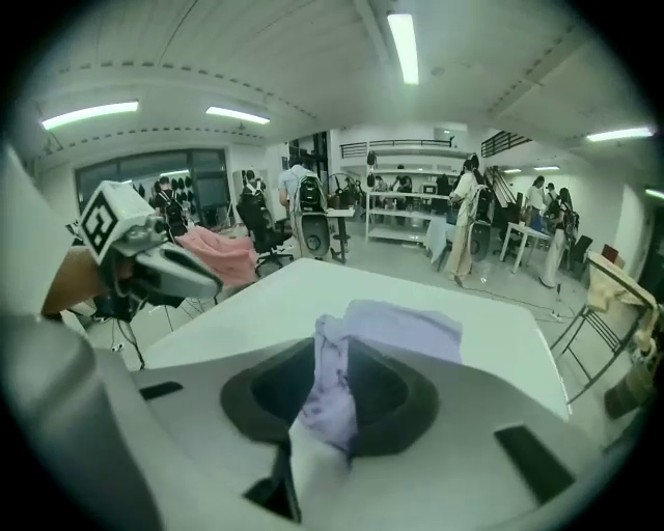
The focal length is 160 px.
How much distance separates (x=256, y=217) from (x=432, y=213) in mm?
2920

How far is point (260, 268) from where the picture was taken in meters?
2.265

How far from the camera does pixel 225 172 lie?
133.78 inches

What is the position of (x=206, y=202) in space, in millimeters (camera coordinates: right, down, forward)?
(-3105, -1555, 3191)

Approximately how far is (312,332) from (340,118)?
165.28 inches

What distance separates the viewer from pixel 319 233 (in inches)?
62.22

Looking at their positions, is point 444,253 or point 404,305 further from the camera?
point 444,253

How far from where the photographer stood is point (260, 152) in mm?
3846

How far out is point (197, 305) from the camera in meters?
1.522

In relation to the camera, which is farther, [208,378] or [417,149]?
[417,149]

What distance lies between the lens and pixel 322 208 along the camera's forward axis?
156.2 centimetres

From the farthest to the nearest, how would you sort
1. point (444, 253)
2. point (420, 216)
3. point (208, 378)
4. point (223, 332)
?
1. point (420, 216)
2. point (444, 253)
3. point (223, 332)
4. point (208, 378)

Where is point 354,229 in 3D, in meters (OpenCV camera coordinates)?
(0.638, -0.943, 4.153)

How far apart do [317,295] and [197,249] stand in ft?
4.638

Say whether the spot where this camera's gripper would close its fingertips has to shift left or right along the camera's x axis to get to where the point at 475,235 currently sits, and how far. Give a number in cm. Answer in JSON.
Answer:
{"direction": "right", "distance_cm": 155.8}

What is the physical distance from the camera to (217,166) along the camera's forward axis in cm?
315.8

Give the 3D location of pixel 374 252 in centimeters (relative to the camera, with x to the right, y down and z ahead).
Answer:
(76.4, -21.3, 270.5)

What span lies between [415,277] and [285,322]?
1.987 metres

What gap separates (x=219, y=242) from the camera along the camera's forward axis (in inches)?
65.01

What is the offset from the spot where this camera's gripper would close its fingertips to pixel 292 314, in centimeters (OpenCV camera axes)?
(-8.2, 6.3, 24.0)

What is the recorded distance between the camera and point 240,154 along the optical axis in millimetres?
3358

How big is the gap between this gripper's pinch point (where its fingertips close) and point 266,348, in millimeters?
218

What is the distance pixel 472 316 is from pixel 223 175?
5.103 meters

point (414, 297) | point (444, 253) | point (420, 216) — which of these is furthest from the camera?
point (420, 216)

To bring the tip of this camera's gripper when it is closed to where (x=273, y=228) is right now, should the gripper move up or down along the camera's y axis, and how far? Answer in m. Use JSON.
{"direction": "up", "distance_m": 0.550}

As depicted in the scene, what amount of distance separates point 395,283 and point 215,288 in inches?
16.81

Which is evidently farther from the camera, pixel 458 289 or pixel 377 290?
pixel 458 289
